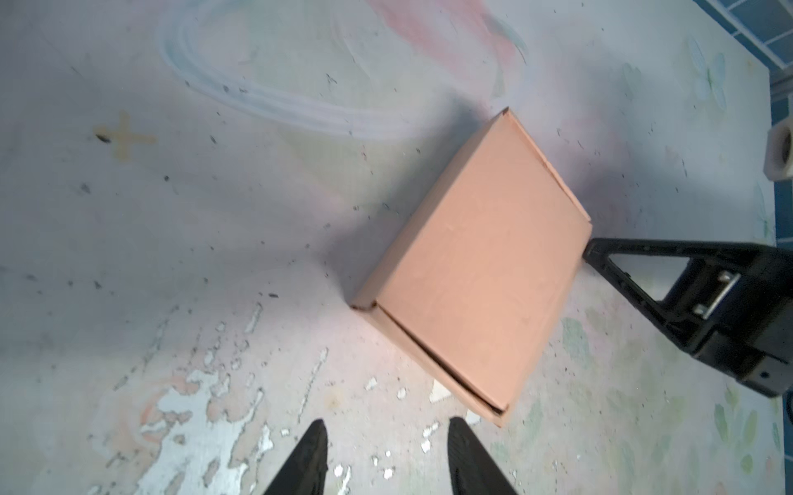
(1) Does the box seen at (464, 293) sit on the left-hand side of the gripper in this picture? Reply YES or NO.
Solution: NO
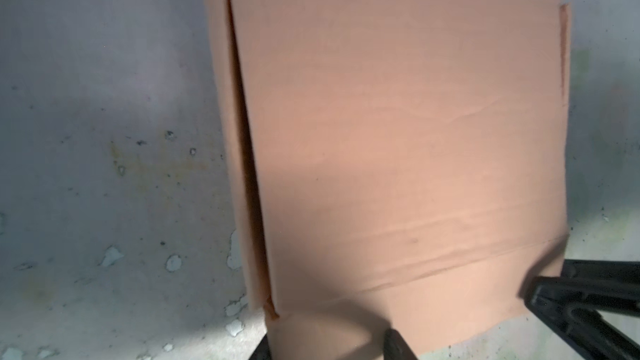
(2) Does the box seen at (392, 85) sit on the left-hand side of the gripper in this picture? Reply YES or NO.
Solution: NO
